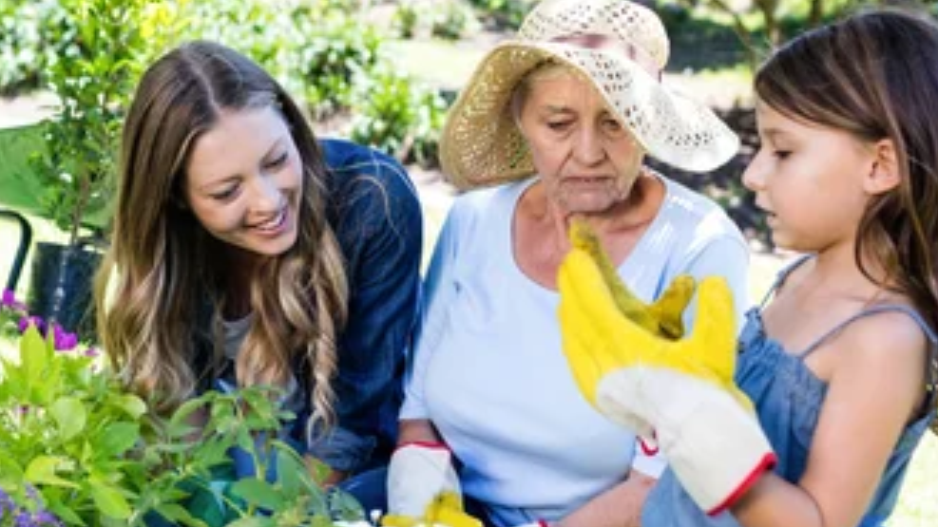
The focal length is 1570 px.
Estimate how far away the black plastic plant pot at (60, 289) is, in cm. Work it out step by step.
Endpoints: (89, 245), (79, 337)
True size ≈ 25.6 cm
Size in pixels = √((89 − 79)² + (337 − 245)²) = 93 px
Depth = focal length × true size ÷ size in pixels = 1570 × 25.6 ÷ 93 = 432.2 cm
